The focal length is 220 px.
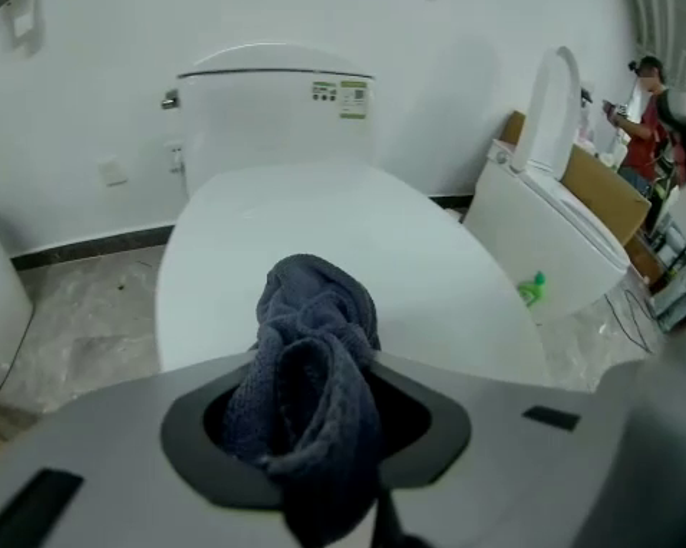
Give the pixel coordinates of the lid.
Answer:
[428, 270]

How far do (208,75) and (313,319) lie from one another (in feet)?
1.323

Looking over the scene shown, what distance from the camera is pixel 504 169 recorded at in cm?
69.1

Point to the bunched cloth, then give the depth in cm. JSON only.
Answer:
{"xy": [310, 313], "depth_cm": 10.2}

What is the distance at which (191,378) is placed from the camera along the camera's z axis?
0.234 ft

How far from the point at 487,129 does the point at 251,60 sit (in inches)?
45.40

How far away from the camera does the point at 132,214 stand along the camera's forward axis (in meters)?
0.564

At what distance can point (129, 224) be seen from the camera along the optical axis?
584mm

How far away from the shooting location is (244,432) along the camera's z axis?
6.5 cm

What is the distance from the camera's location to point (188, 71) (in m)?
0.197

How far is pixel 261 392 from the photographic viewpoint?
0.248 feet

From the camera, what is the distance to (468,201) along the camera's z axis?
1249mm

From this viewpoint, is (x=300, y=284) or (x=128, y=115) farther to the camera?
(x=128, y=115)

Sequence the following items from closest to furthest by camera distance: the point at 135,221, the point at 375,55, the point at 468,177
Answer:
1. the point at 375,55
2. the point at 135,221
3. the point at 468,177

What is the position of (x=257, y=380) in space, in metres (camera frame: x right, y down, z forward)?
(-0.032, 0.043, 0.078)

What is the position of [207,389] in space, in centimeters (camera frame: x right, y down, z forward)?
(-4.9, 4.5, 6.8)

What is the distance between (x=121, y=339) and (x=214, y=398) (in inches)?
31.08

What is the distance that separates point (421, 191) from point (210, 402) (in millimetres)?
1175

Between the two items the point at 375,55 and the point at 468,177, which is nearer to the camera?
the point at 375,55
